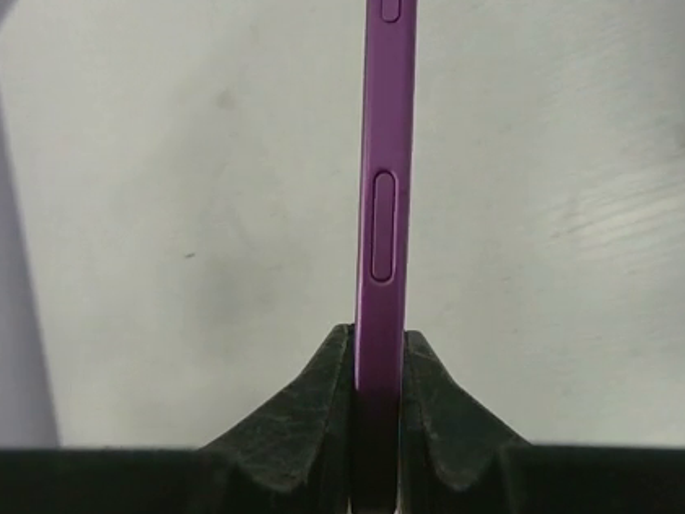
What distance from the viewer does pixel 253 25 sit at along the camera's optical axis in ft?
1.391

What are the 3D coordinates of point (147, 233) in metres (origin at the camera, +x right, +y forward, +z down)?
(-0.168, 0.567, -0.020)

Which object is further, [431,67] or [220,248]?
[220,248]

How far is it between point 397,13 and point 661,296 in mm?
192

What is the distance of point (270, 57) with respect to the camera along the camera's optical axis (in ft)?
1.357

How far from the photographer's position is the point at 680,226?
23.2 centimetres

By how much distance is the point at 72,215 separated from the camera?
2.283 feet

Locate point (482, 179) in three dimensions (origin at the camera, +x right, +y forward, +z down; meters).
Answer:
(0.066, 0.299, -0.036)

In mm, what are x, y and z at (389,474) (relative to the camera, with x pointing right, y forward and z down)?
(8, 102, 35)

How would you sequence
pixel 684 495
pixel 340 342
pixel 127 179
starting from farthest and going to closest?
pixel 127 179 → pixel 340 342 → pixel 684 495

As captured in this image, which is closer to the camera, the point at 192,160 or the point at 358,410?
the point at 358,410

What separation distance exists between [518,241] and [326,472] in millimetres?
236

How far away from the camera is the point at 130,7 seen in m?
0.552

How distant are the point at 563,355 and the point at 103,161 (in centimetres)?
49.3

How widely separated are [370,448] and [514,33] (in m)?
0.231

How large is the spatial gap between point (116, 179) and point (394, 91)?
21.80 inches

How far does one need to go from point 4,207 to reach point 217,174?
50.8 cm

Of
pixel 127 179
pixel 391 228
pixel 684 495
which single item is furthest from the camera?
pixel 127 179

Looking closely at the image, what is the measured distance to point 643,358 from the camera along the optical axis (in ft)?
0.811

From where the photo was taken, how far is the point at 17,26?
30.19 inches

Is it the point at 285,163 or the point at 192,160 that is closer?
the point at 285,163

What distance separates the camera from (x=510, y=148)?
0.286 metres

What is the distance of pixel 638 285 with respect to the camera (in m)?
0.246
